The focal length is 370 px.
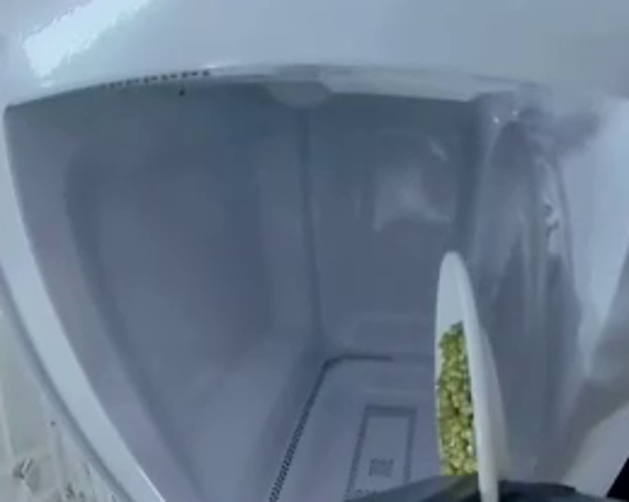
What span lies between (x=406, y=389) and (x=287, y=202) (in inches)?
8.80

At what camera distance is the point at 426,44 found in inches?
2.59

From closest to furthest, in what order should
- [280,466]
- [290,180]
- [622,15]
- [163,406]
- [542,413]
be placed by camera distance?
1. [622,15]
2. [542,413]
3. [163,406]
4. [280,466]
5. [290,180]

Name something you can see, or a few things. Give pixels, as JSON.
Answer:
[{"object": "plate", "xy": [482, 386]}]

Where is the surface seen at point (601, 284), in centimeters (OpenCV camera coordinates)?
(7.7, 0.8, 8.0)

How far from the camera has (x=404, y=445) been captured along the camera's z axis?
316 mm

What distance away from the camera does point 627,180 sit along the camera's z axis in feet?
0.223

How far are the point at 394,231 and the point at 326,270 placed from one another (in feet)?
0.258

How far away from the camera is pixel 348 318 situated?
0.396 m

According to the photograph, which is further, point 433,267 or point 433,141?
point 433,267

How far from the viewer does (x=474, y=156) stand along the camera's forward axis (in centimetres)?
29.6

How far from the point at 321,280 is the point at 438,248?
4.77 inches

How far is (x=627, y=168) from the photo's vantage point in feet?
0.222

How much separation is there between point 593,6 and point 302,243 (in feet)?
1.047

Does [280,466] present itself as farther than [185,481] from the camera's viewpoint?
Yes

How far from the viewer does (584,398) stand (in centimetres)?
8.5

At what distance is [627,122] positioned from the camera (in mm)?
66

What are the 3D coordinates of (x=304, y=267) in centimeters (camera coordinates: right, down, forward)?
(-0.9, 1.6, 37.0)
